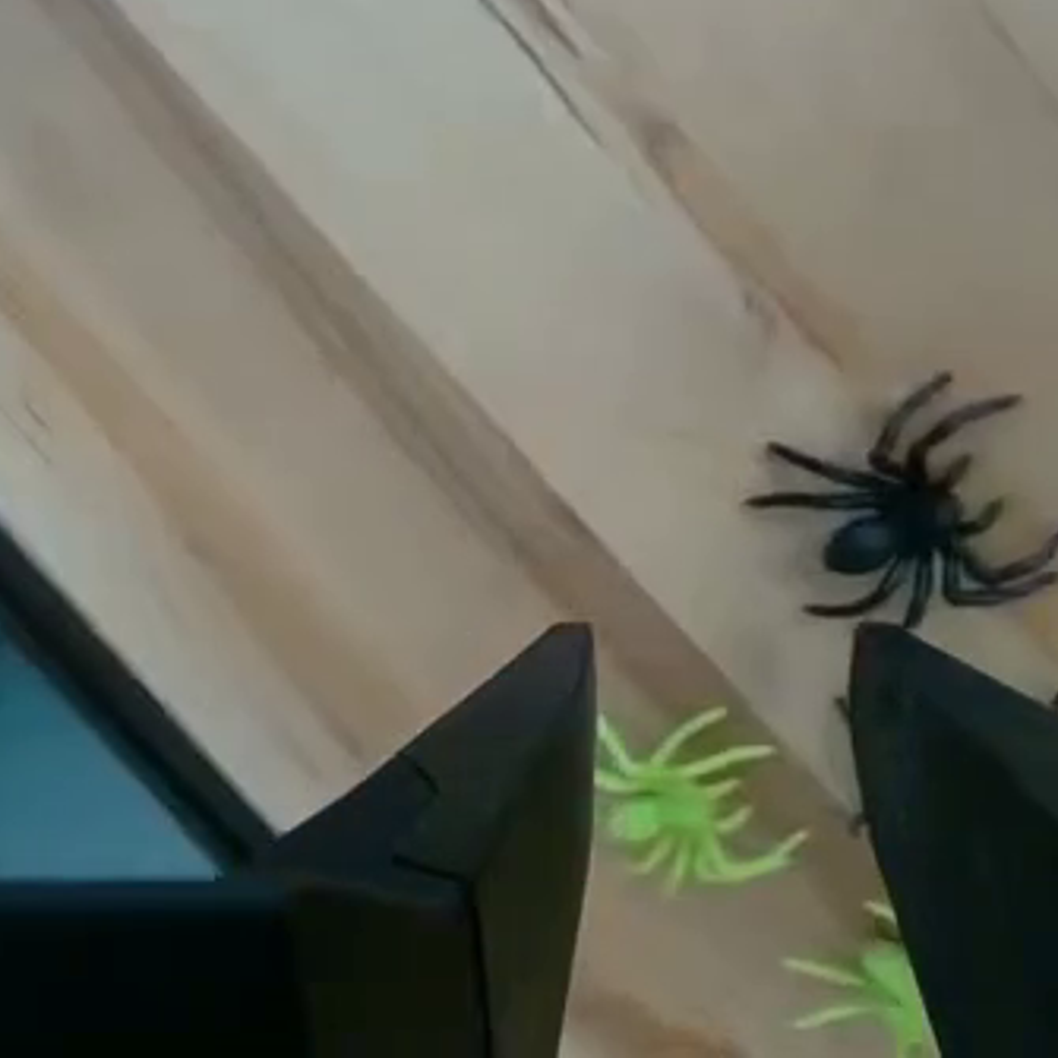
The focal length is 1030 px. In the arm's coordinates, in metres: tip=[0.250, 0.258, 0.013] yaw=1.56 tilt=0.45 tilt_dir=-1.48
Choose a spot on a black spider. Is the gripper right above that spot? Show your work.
Black spider: pixel (911, 522)
Spot straight below the gripper: (795, 583)
Gap right in the image ≈ 0.013 m
Gap up in the image ≈ 0.011 m
Image right, in the arm's axes = (cos(yaw), sin(yaw)) = (cos(1.56), sin(1.56)) = (0.011, 1.000)
Image up, in the arm's axes = (-sin(yaw), cos(yaw)) = (-1.000, 0.011)
Move = gap right × image right + gap up × image up = 0.013 × (0.011, 1.000) + 0.011 × (-1.000, 0.011) = (-0.011, 0.013) m
New position = tip + move = (0.250, 0.258) + (-0.011, 0.013) = (0.239, 0.271) m
Distance to move = √((-0.011)² + 0.013²) = 0.017 m
Lined up (within 0.02 m)? 0.017 < 0.02, so yes
